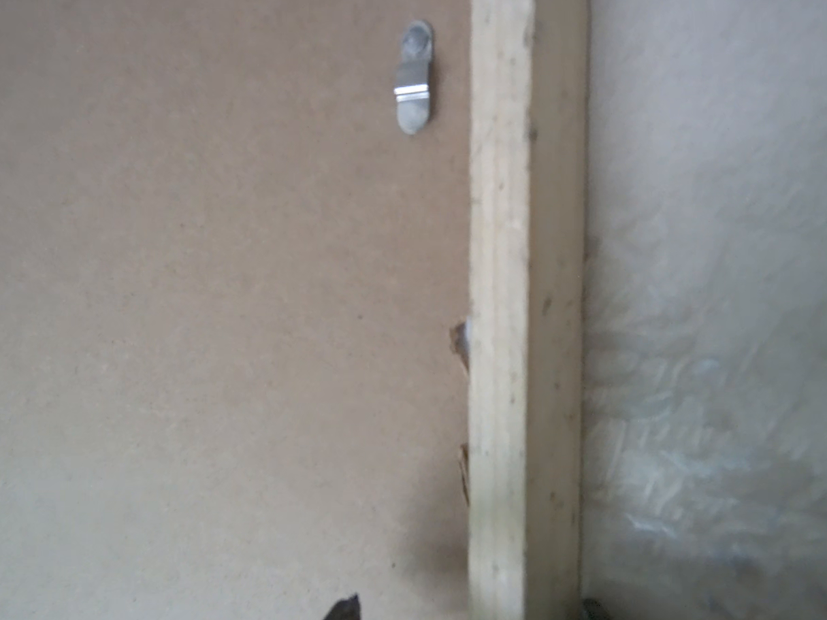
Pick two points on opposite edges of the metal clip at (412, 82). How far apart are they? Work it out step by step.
Physical size ≈ 2.5 cm
Edge pixels: (410, 134), (415, 21)
Size in pixels = sqrt((415 - 410)^2 + (134 - 21)^2) = 113 px
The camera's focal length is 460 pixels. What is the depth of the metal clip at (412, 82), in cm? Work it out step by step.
Distance = focal length * physical size / size in pixels = 460 * 2.5 / 113 = 10.2 cm
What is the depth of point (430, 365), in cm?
11.0
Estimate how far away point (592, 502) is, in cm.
9.5
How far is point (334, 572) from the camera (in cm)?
12.1
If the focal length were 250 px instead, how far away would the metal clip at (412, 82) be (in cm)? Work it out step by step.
Distance = focal length * physical size / size in pixels = 250 * 2.5 / 113 = 5.5 cm
